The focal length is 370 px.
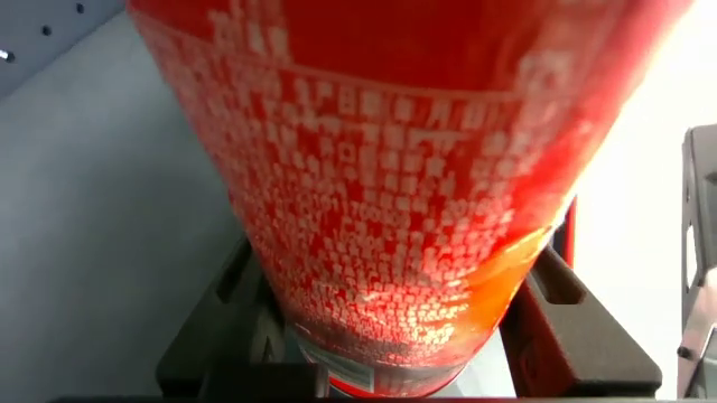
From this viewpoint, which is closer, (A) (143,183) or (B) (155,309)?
(B) (155,309)

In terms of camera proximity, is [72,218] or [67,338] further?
[72,218]

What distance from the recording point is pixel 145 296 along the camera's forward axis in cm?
15.4

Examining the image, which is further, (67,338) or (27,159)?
(27,159)

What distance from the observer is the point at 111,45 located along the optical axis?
0.232m

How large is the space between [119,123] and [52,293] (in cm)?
9.6

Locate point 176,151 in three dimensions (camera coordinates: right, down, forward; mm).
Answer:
(-96, -29, 194)

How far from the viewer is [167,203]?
178 millimetres

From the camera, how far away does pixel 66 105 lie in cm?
20.4

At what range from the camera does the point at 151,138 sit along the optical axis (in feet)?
0.645

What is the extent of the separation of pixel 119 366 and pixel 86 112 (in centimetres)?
14.3

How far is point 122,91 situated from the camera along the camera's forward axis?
0.212 m

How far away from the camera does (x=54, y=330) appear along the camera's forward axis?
145 millimetres

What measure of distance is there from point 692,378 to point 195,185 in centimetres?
34.8

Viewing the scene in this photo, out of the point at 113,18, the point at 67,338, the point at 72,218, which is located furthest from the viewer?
the point at 113,18

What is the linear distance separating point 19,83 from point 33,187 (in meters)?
0.075

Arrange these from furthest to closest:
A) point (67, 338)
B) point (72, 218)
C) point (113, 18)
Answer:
1. point (113, 18)
2. point (72, 218)
3. point (67, 338)

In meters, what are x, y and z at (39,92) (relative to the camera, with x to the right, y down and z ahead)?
(-0.182, -0.065, 0.207)

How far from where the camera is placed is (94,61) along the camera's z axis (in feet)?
0.733

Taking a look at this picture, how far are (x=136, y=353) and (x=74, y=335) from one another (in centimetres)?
2.6

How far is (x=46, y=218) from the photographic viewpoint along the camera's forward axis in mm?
170

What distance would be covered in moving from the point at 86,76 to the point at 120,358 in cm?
17.1

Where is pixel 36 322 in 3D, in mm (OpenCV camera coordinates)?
(-129, 47, 146)
